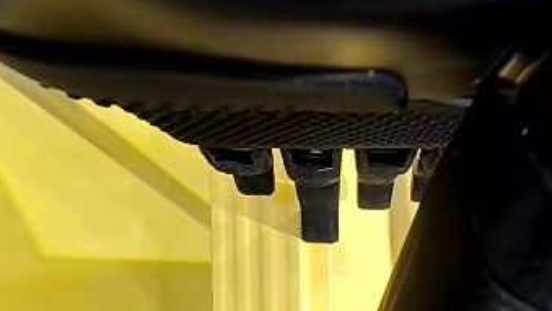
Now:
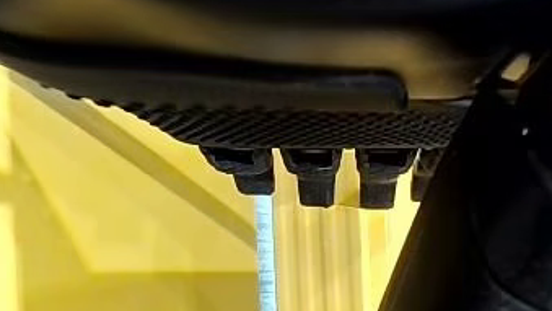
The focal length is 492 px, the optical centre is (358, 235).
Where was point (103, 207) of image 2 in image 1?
[63, 194]
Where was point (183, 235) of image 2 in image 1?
[149, 226]
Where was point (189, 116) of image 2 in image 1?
on the gripper
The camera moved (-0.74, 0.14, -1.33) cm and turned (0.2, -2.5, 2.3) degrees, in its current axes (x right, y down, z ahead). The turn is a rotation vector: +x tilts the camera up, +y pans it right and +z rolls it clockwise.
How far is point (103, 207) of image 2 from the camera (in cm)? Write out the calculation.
In image 1: (63, 194)
Lens distortion: small
Without the rotation = (63, 194) rotated by (-0.2, 2.5, -2.3) degrees = (90, 208)
Shift in x = 90 - 103 = -13 px
Pixels from centre = 90 - 358 = -268 px
Depth = (focal length · move right - pixels from centre · move ahead) / shift = (492 · (-0.74) - (-268) · (-1.33)) / (-13) = (-364.08 - 356.44) / (-13) = -720.52 / (-13) = 55.4 cm
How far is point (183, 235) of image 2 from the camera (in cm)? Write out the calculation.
In image 1: (149, 226)
Lens distortion: small
Without the rotation = (149, 226) rotated by (-0.2, 2.5, -2.3) degrees = (174, 236)
Shift in x = 174 - 183 = -9 px, too small to triangulate
Estimated depth ≈ 65.7 cm
